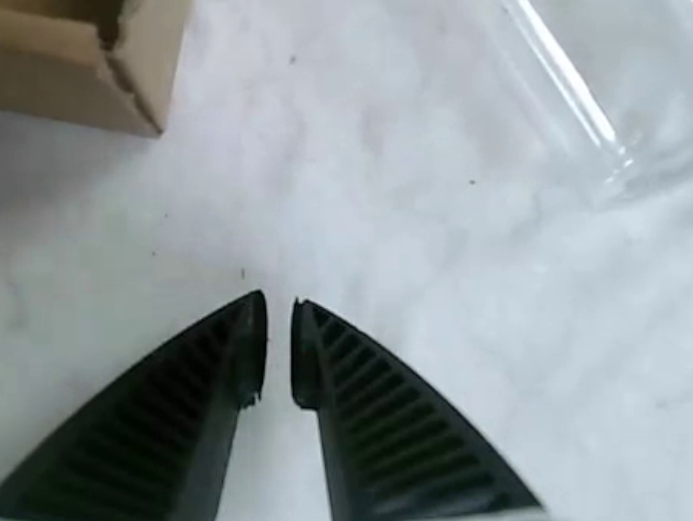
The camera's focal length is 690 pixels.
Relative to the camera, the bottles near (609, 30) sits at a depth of 19.3cm.
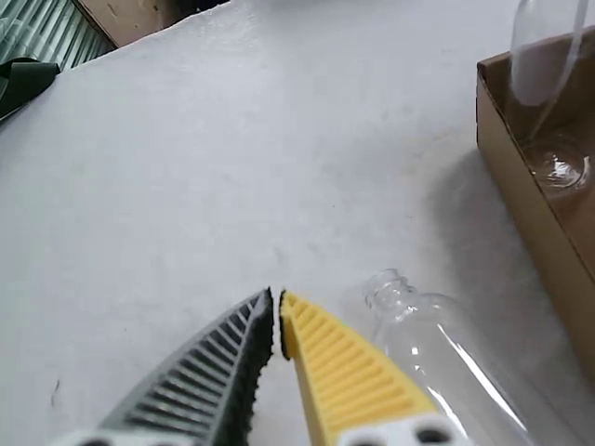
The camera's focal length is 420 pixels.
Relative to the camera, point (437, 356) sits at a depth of 17.7cm.
